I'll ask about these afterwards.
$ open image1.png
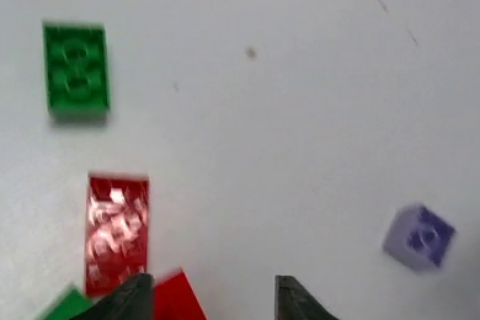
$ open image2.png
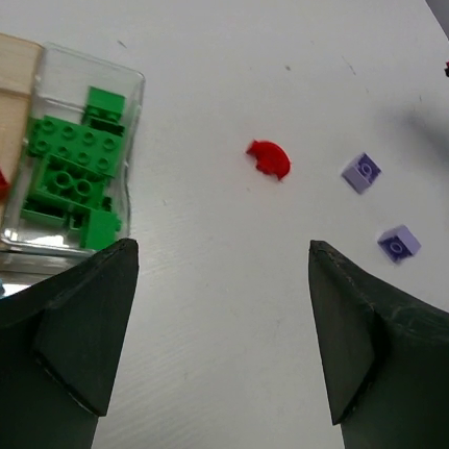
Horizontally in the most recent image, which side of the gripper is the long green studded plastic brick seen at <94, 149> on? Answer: Left
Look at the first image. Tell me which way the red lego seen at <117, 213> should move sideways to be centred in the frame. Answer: Right
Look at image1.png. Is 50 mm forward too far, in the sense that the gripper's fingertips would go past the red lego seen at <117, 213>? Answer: No
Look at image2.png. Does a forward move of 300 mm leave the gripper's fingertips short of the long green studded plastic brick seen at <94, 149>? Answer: No
